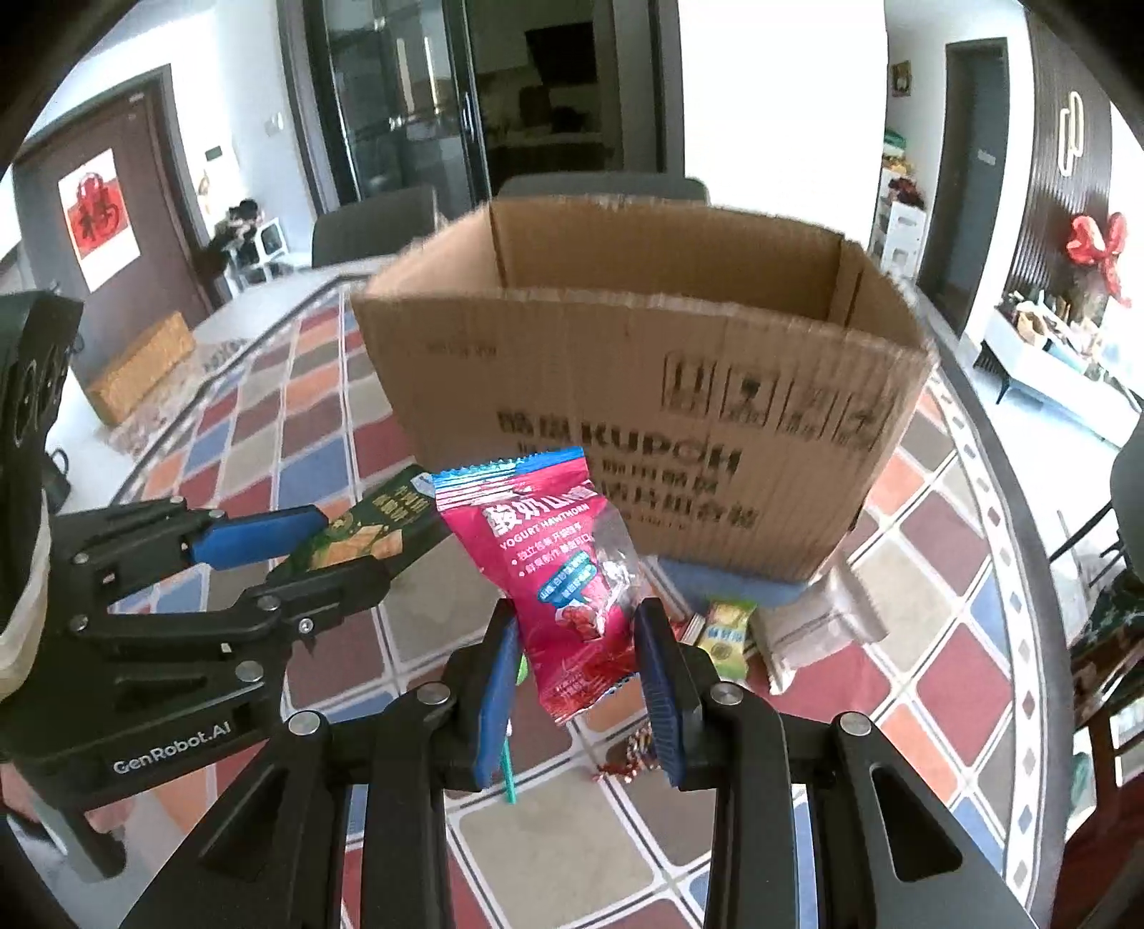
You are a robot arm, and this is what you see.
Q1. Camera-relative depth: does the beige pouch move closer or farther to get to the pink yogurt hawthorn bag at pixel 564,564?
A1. Closer.

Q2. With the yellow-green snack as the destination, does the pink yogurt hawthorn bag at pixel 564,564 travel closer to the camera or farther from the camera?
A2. Farther.

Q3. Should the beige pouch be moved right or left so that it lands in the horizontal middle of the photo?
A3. Left.

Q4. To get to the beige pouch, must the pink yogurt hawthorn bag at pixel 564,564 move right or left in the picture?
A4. Right.

